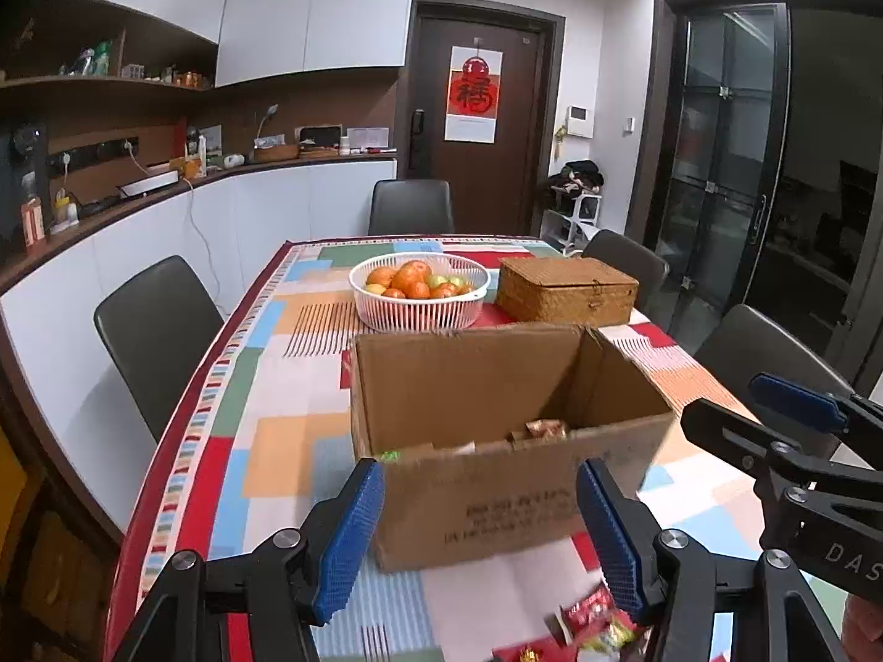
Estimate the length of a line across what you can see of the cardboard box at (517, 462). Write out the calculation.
Physical size ≈ 20.3 cm
Opposite edges: (507, 325), (524, 547)
Size in the image = √((524 − 507)² + (547 − 325)²) = 223 px
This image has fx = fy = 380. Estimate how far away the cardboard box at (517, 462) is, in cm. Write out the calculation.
Distance = focal length × physical size ÷ size in the image = 380 × 20.3 ÷ 223 = 34.6 cm
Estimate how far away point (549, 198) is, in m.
2.304
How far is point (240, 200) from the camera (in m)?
1.567
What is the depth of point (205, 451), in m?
0.359
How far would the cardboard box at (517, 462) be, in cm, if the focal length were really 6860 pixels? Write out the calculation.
Distance = focal length × physical size ÷ size in the image = 6860 × 20.3 ÷ 223 = 624.5 cm
